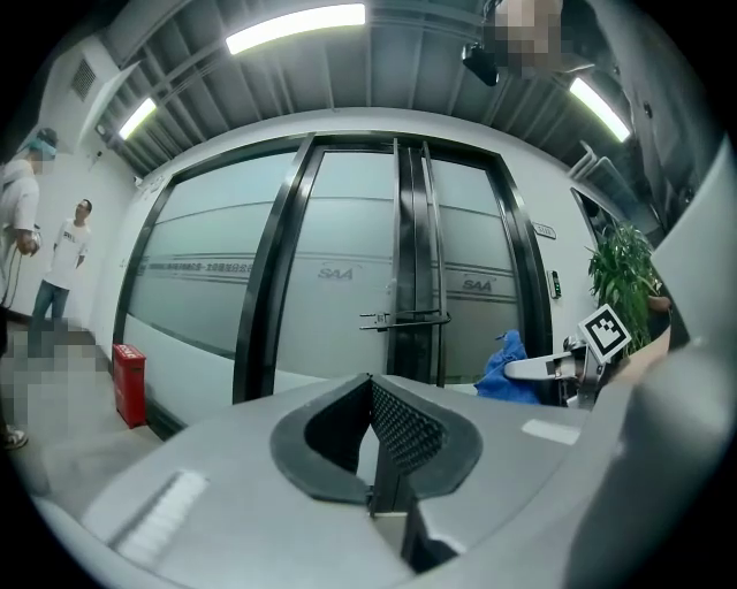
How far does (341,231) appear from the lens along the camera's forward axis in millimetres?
1024

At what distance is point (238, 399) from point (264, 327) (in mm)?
413

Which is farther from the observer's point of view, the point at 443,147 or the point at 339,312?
the point at 443,147

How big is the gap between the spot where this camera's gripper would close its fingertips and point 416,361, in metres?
0.805

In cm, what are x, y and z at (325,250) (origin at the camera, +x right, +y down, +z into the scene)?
(-24.7, -25.8, 99.4)

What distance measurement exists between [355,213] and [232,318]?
3.331ft

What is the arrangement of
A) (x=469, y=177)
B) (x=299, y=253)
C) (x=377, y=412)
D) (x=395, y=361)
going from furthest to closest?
(x=469, y=177), (x=299, y=253), (x=395, y=361), (x=377, y=412)

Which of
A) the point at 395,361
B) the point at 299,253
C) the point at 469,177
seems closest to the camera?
the point at 395,361

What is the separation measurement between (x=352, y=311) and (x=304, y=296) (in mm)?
282

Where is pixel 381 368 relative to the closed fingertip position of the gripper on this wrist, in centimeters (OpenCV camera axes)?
(6.5, 32.5, 72.2)

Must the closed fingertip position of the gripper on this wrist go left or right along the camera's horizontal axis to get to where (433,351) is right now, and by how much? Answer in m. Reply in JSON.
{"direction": "right", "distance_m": 0.331}

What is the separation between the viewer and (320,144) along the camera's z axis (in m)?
1.244

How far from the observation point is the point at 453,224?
1041mm

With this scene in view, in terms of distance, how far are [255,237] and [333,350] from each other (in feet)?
2.997

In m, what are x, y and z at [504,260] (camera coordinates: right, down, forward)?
(0.924, -0.224, 0.979)

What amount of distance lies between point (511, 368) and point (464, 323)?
2.479 feet

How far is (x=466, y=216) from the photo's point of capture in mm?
1062

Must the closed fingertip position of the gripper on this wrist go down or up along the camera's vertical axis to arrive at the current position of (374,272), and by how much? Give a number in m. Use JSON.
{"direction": "up", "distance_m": 0.174}

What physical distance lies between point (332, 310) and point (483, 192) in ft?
4.757

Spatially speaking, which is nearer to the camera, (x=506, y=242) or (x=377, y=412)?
(x=377, y=412)

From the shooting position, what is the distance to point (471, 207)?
1.084m

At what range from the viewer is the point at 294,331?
34.61 inches

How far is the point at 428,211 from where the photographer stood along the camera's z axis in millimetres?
1055

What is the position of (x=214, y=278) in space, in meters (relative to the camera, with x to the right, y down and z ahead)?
(-1.050, -0.103, 0.972)

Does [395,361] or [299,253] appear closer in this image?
[395,361]

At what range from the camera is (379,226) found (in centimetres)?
103.0

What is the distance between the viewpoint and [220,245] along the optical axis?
1037 millimetres
